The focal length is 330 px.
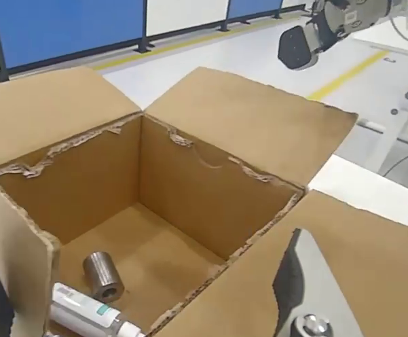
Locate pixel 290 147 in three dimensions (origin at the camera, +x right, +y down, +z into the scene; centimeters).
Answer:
(9.3, -2.2, 39.4)

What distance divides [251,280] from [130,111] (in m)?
0.284

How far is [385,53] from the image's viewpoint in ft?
13.797

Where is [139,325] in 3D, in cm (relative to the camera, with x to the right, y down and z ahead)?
(-7.0, 17.8, 34.6)

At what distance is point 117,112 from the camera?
0.422m

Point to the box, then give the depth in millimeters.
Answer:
(248, 130), 415 millimeters

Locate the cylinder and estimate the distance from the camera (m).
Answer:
(105, 276), 0.354 m

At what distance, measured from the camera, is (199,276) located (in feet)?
1.363

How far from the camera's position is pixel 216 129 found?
0.416 metres

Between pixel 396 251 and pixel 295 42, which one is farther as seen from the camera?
pixel 295 42

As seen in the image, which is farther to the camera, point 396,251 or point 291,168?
point 291,168

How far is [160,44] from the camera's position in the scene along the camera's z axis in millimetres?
3588

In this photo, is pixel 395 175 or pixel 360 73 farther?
pixel 360 73

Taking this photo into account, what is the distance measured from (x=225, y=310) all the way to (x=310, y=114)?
0.926ft

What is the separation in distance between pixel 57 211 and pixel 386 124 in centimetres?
257.0

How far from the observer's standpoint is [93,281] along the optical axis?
0.357 m

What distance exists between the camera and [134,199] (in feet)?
1.677

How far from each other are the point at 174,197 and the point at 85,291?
17.8 centimetres

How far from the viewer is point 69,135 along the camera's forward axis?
362 mm
